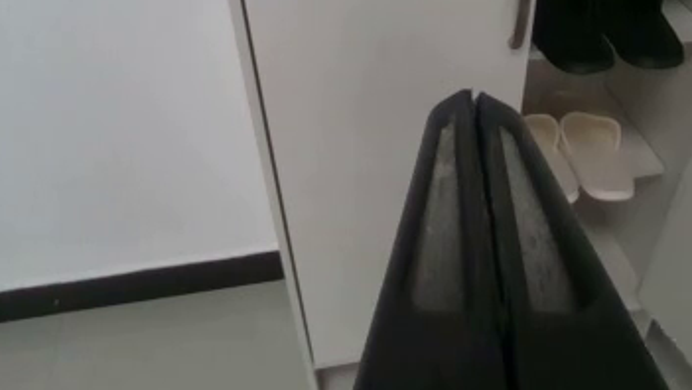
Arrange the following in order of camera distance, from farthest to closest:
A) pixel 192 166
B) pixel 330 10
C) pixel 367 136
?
1. pixel 192 166
2. pixel 367 136
3. pixel 330 10

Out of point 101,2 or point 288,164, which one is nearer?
point 288,164

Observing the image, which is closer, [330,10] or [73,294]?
[330,10]

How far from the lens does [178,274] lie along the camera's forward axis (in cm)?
105.5

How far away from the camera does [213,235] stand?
101.9cm

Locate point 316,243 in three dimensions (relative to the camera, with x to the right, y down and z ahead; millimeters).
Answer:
(-28, 47, 664)

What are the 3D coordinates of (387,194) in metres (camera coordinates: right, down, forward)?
(0.041, -0.002, 0.633)

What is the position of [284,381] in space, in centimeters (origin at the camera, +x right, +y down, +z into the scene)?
(-8.6, 27.0, 98.8)

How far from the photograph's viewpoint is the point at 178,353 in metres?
1.026

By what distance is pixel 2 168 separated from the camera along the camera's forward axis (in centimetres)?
88.5

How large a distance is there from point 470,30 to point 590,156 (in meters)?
0.348

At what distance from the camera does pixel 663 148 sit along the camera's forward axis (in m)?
0.765

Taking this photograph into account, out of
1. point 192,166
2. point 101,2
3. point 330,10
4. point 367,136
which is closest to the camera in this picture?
point 330,10

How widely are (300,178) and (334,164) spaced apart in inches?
1.29

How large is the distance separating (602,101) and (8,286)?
90.8cm

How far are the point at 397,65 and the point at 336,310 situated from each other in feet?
1.082

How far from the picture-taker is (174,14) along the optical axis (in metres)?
0.762

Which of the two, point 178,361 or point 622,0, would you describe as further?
point 178,361

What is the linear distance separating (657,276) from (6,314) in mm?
954

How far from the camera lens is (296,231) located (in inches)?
25.41

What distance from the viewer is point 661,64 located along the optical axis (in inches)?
23.24

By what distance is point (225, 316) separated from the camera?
3.476ft

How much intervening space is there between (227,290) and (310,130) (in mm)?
588
